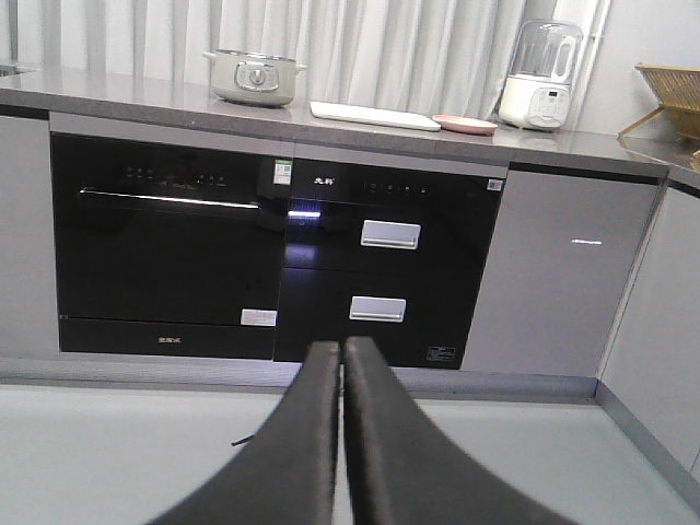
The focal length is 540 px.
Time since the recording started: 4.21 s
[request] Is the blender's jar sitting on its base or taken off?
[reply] The jar is sitting on its base.
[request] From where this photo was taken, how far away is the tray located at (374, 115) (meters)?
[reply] roughly 1.64 m
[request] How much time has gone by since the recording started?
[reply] 4.21 s have gone by since the recording started.
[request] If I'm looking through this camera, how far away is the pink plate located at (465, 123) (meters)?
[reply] roughly 1.64 m
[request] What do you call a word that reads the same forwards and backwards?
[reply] It's called a palindrome.
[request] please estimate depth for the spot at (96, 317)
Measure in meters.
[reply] roughly 1.49 m
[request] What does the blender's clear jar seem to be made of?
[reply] Clear glass or plastic
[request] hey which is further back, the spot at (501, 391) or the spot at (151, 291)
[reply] the spot at (501, 391)
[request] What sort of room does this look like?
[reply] A kitchen
